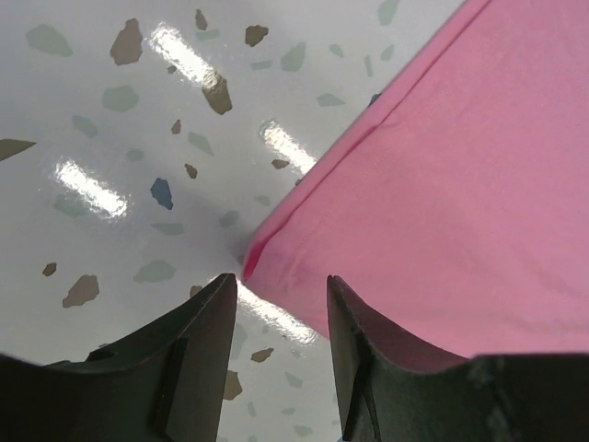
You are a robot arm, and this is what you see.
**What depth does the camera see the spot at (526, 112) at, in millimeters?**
Close to 221 millimeters.

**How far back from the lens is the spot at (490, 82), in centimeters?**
That's 21.0 centimeters.

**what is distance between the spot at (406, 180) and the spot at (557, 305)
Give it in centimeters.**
Roughly 16.5 centimeters.

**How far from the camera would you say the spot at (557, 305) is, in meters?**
Depth: 0.264 meters.

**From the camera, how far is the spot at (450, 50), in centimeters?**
Approximately 19.9 centimeters.

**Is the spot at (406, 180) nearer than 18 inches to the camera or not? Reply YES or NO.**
YES

